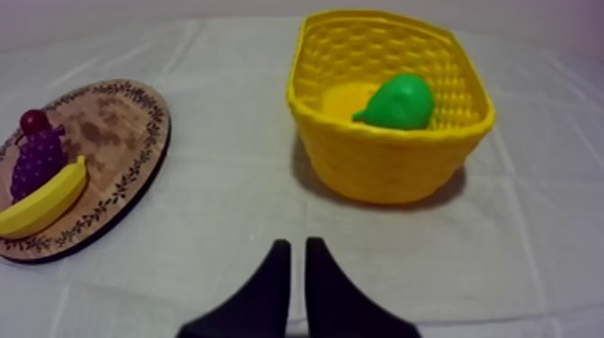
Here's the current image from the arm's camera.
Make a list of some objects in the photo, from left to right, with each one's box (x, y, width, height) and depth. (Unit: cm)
1. brown plate: [0, 80, 170, 182], 38.6 cm
2. yellow toy banana: [0, 156, 87, 83], 26.7 cm
3. purple toy grapes: [11, 126, 56, 77], 31.1 cm
4. red toy cherry: [20, 110, 31, 26], 35.9 cm
5. yellow basket: [288, 11, 207, 192], 40.7 cm
6. green toy pear: [353, 74, 81, 55], 32.6 cm

